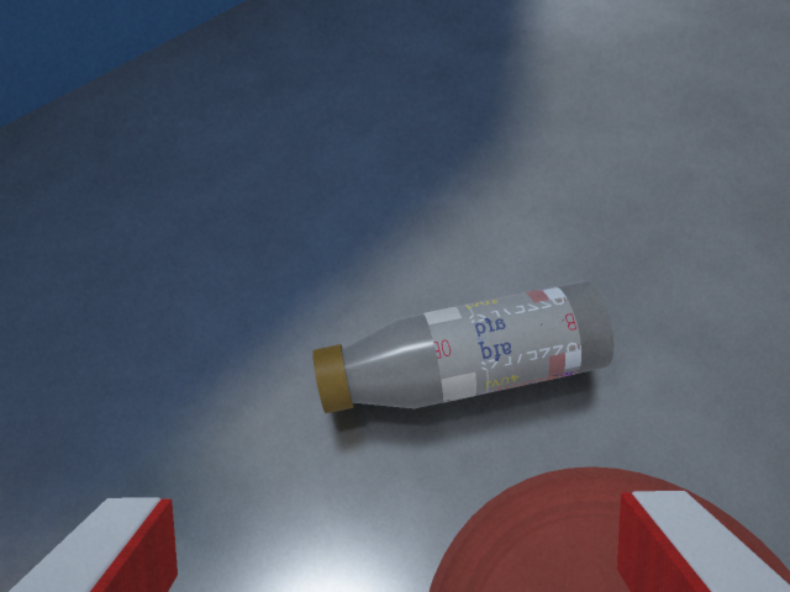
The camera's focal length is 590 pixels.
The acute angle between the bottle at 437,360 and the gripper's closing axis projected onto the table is 11°.
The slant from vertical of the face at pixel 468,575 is 58°.
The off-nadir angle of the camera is 39°.
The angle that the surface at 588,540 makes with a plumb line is 90°.
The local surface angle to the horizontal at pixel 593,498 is 32°.
